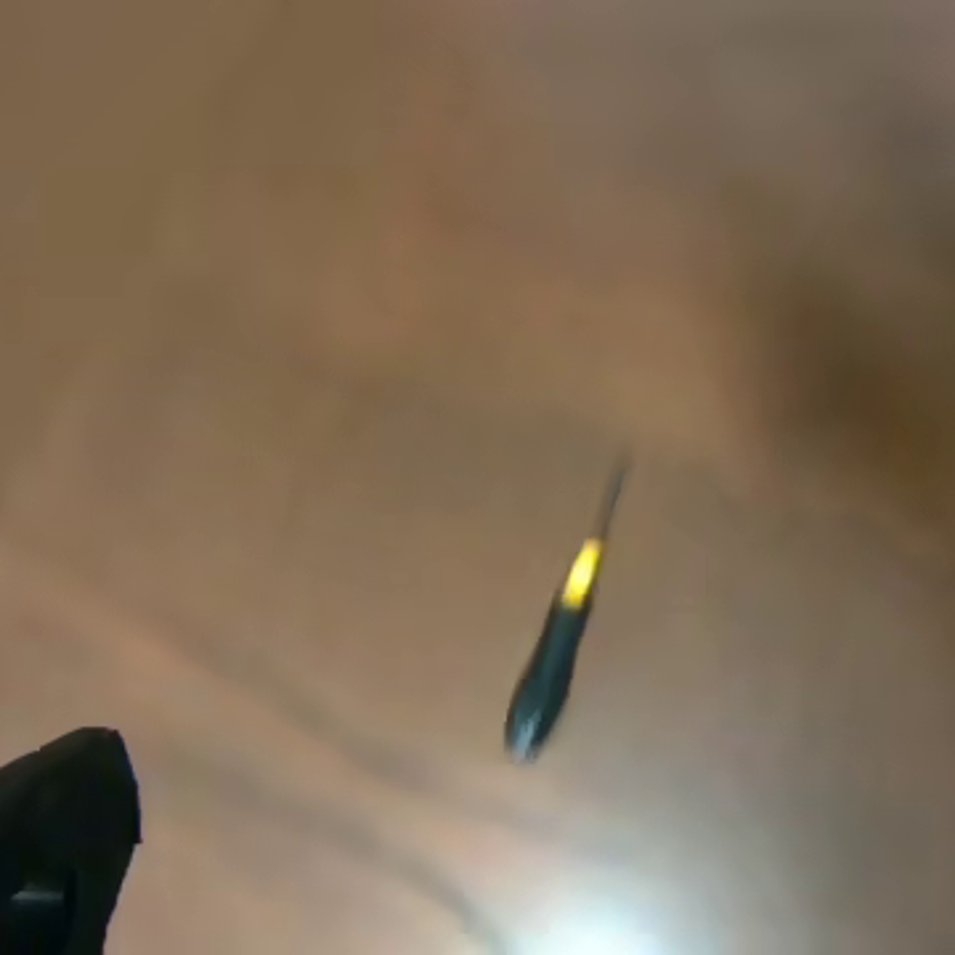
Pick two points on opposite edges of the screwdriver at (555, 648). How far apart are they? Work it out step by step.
True size ≈ 15.0 cm
Endpoints: (518, 760), (616, 466)
Size in pixels = √((616 - 518)² + (760 - 466)²) = 310 px
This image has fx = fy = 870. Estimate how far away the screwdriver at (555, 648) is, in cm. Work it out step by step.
Distance = focal length · true size / size in pixels = 870 · 15.0 / 310 = 42.1 cm
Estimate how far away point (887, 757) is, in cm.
37.5
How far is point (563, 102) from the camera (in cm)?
49.7
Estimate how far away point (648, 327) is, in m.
0.450
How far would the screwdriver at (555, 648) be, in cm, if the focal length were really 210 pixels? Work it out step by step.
Distance = focal length · true size / size in pixels = 210 · 15.0 / 310 = 10.2 cm
